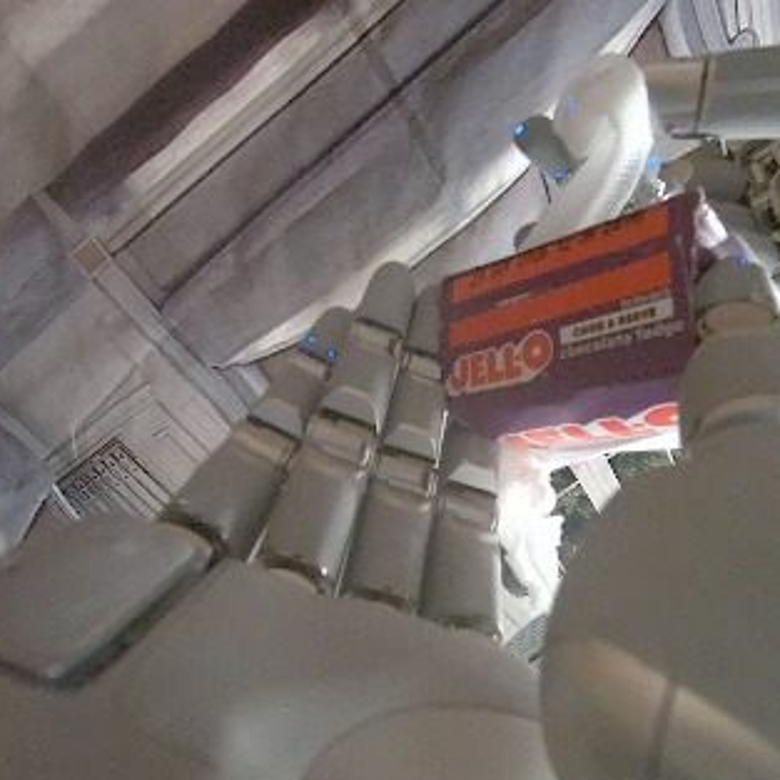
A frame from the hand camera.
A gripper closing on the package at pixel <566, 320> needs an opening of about 5.2cm.
